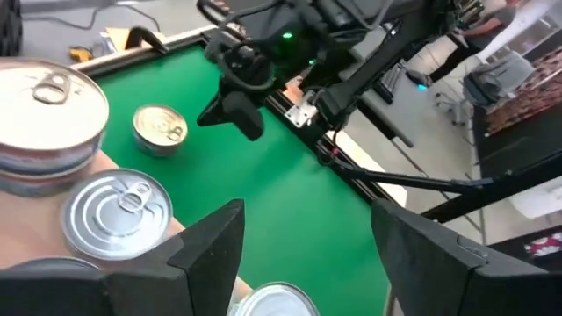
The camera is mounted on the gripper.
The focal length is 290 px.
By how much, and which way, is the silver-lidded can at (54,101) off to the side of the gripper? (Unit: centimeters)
I'd say 17.7cm to the left.
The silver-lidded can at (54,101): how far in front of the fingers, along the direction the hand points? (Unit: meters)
Roughly 0.109m ahead of the tips.
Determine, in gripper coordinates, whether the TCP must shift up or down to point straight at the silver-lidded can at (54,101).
You'd move up.
